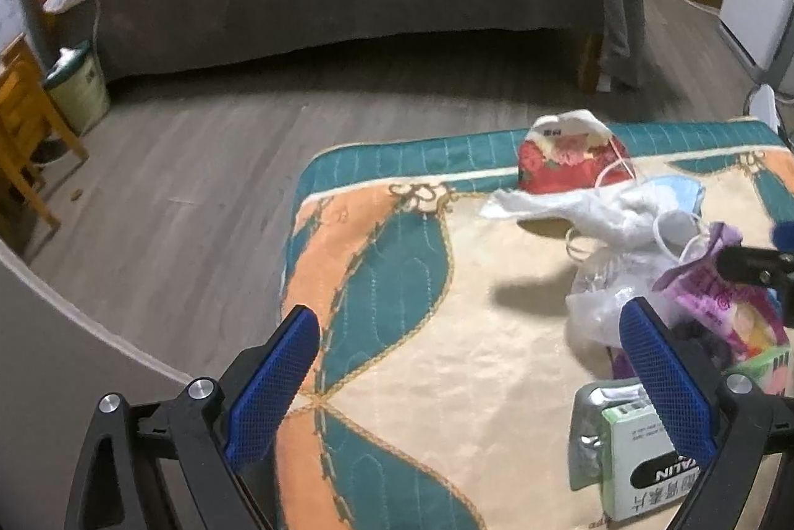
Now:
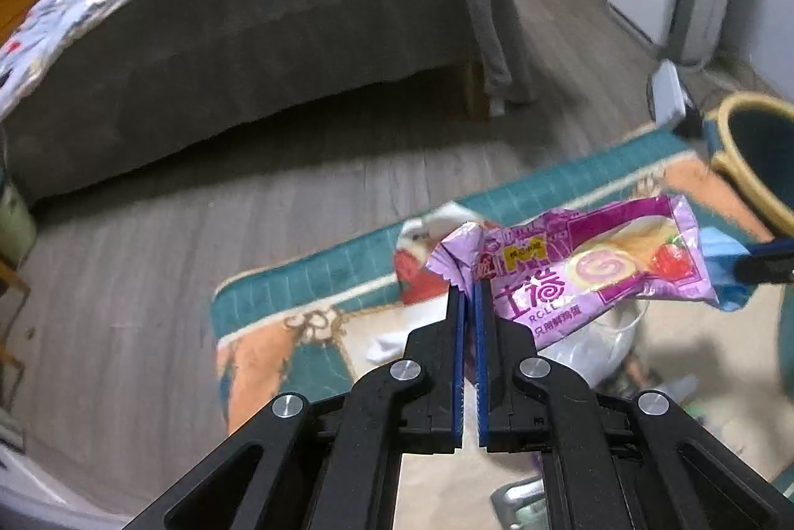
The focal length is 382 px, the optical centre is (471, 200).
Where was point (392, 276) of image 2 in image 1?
[511, 168]
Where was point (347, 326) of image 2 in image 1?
[455, 205]
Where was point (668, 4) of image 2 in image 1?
[777, 32]
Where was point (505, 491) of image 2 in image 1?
[589, 392]
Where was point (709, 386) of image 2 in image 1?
hidden
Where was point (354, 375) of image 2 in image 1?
[450, 251]
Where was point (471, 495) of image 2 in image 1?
[543, 401]
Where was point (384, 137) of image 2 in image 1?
[491, 85]
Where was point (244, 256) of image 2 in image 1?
hidden
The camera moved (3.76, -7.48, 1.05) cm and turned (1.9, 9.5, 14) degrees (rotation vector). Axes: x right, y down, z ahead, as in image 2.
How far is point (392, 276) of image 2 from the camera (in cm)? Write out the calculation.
Same point in image 1: (511, 168)
Lens distortion: small
With the camera's turn undone = (511, 168) rotated by (-1.9, -9.5, -14) degrees = (441, 180)
Disparity in y = 180 - 276 = -96 px
Pixels from centre = 180 - 200 = -20 px
Depth = (focal length * move down - pixels from centre * move ahead) / disparity = (382 * (-7.48) - (-20) * 1.05) / (-96) = (-2857.36 - (-21)) / (-96) = -2836.36 / (-96) = 29.5 cm
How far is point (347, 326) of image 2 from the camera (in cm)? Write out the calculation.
Same point in image 1: (455, 205)
Lens distortion: too large to triangulate
Depth by eye ~ 26.9 cm
